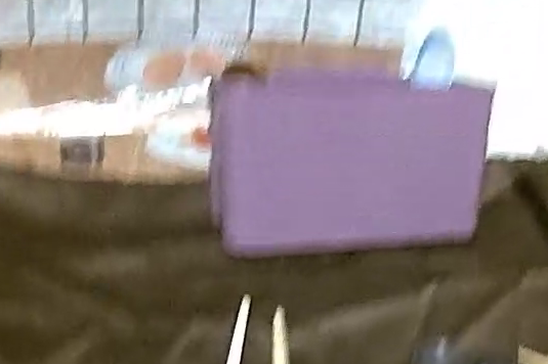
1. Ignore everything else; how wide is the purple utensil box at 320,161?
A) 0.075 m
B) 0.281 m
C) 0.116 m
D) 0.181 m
C
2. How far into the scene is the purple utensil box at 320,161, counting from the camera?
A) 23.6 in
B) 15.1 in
B
